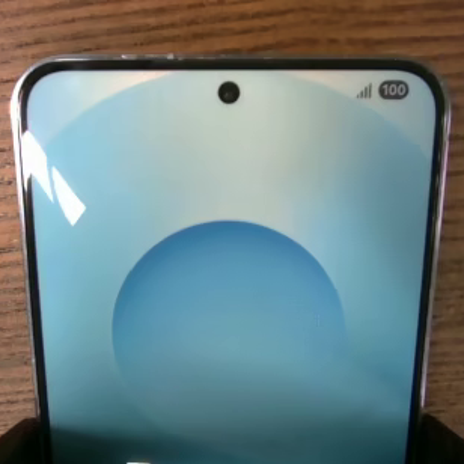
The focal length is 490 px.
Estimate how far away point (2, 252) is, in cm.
9.2
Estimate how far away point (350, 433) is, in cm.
9.0
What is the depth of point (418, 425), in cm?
9.1
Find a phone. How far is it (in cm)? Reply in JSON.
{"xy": [232, 178], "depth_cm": 8.2}
